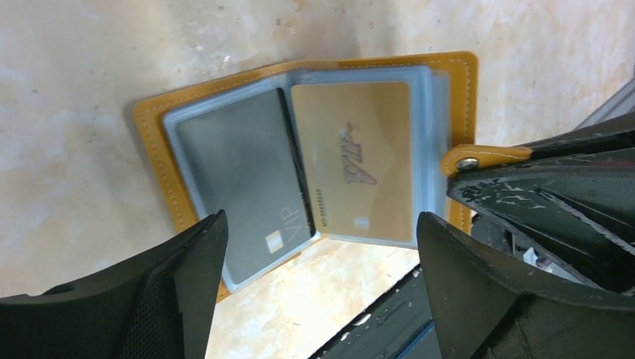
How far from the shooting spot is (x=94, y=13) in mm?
130

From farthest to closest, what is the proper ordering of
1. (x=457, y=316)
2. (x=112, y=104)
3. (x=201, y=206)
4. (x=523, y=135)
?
(x=523, y=135) → (x=201, y=206) → (x=112, y=104) → (x=457, y=316)

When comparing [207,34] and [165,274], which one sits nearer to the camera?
[165,274]

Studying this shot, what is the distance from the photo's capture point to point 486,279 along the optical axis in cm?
8.5

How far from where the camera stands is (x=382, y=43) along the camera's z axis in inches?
8.38

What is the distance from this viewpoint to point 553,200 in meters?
0.146

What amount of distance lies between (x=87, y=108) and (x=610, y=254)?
217 millimetres

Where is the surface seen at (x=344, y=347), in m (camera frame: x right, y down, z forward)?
(0.019, 0.118, 0.257)

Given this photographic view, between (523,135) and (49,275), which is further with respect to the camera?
(523,135)

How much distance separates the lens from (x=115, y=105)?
0.141 metres

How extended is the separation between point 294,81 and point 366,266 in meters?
0.143

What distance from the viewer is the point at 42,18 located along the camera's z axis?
0.122 metres

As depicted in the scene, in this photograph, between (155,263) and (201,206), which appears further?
(201,206)

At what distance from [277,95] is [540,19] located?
278 mm

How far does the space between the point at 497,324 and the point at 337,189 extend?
106 millimetres

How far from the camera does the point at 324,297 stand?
235 mm

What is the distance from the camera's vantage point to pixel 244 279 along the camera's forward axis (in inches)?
7.17

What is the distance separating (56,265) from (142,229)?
3.3 centimetres

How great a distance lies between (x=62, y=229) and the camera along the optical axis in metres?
0.140

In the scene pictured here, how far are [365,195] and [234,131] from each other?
67 mm

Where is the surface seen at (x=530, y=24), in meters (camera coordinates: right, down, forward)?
(0.182, -0.133, 0.305)

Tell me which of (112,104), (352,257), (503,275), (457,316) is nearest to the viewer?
(503,275)

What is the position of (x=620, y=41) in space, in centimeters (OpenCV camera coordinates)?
(37.4, -17.0, 43.9)
